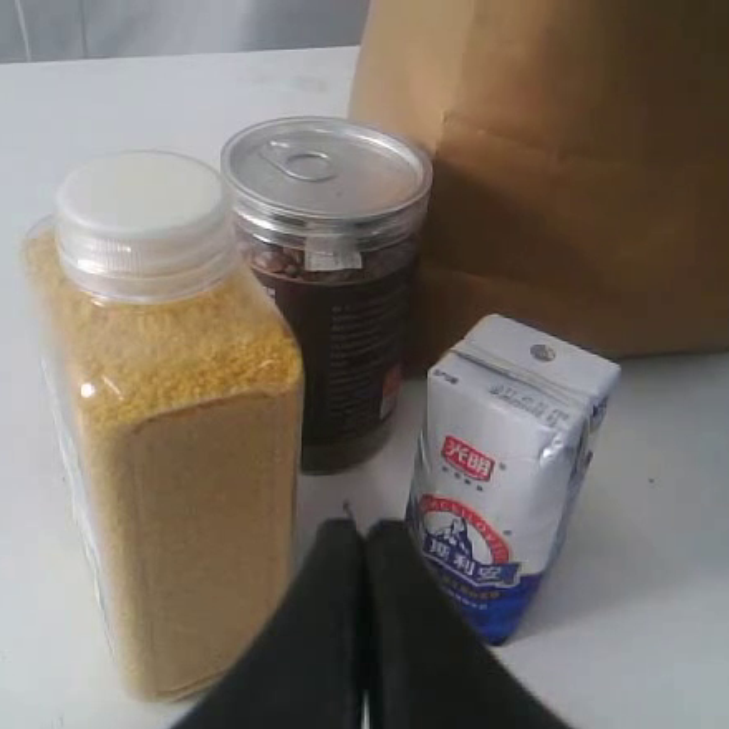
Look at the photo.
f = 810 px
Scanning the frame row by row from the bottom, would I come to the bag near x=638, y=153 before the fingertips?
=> No.
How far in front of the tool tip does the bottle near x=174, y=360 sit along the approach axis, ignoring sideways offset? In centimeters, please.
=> 6.5 cm.
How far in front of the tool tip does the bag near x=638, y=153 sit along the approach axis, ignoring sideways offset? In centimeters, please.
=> 22.2 cm.
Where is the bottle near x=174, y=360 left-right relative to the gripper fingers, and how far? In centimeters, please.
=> Left: 4.1 cm.
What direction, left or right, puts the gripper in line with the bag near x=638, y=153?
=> Right.
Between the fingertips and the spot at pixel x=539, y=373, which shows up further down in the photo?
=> The fingertips.
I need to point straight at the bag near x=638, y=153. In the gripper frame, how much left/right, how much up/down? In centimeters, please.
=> Right: 10.7 cm; up: 3.6 cm.
